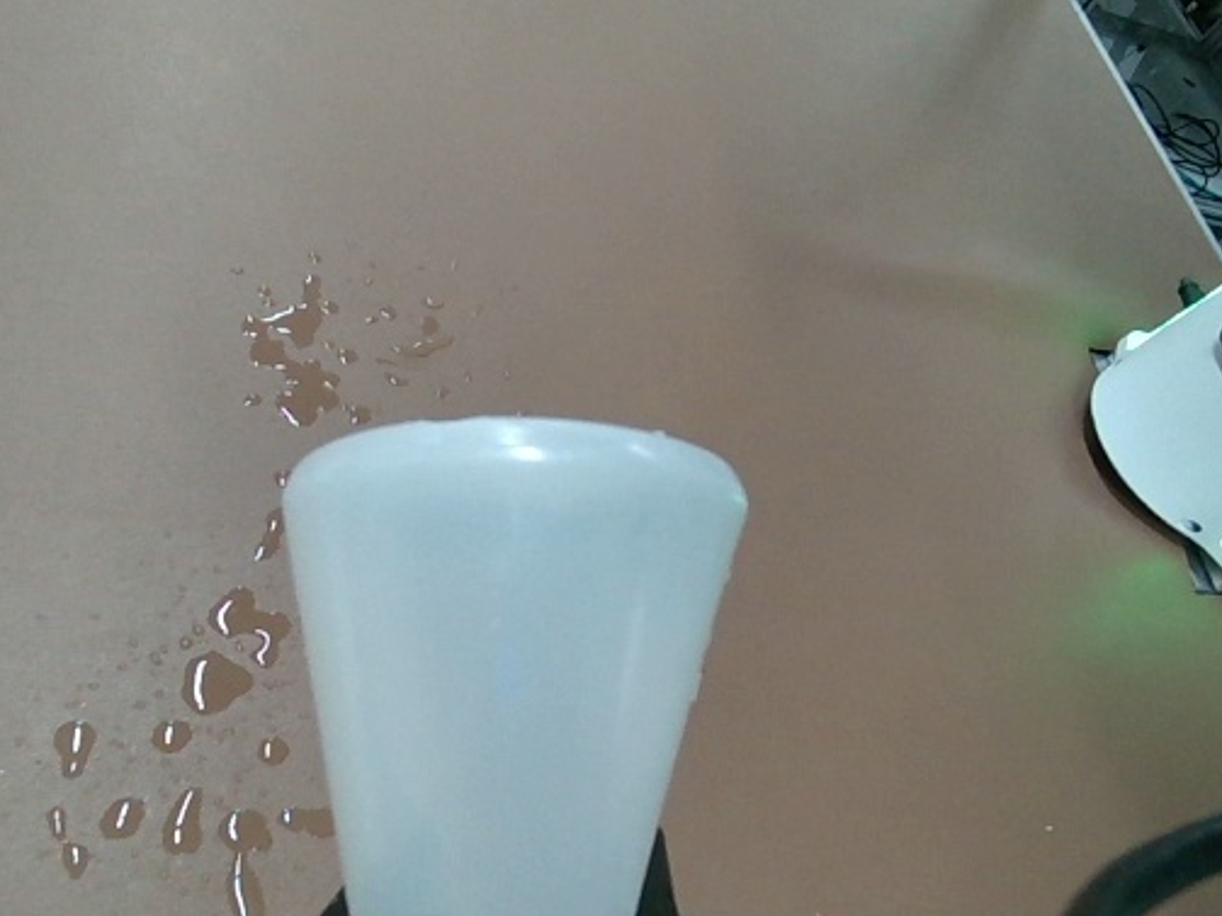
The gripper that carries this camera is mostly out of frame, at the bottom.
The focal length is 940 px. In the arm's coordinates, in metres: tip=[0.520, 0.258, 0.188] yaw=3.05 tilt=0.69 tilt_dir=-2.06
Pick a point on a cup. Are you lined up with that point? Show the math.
Cup: pixel (511, 577)
Spot straight below the gripper: (517, 873)
Error right in the picture ≈ -0.016 m
Error up in the picture ≈ 0.029 m
Picture right, in the arm's axes = (cos(yaw), sin(yaw)) = (cos(3.05), sin(3.05)) = (-0.996, 0.091)
Picture up, in the arm's axes = (-sin(yaw), cos(yaw)) = (-0.091, -0.996)
Move = error right × picture right + error up × picture up = -0.016 × (-0.996, 0.091) + 0.029 × (-0.091, -0.996) = (0.013, -0.030) m
Goal = tip + move = (0.520, 0.258) + (0.013, -0.030) = (0.533, 0.228) m
Length of the move = √(0.013² + (-0.030)²) = 0.033 m
Lined up (within 0.02 m)? 0.033 ≥ 0.02, so no
